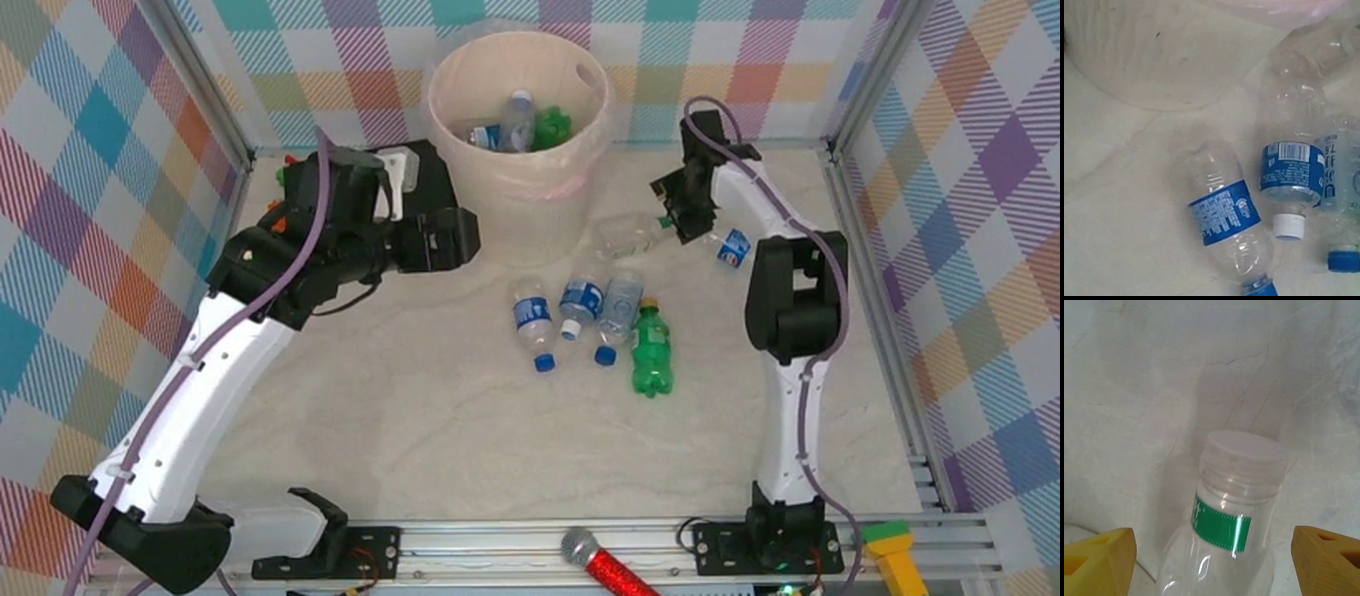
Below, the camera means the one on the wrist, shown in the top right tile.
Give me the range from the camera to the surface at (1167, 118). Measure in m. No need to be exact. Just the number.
0.45
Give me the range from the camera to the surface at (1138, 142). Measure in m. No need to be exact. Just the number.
0.44
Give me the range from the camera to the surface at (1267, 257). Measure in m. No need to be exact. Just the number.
0.39
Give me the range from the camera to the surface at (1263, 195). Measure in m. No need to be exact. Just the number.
0.45
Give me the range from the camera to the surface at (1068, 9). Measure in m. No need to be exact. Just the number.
0.35
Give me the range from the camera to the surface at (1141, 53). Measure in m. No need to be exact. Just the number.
0.34
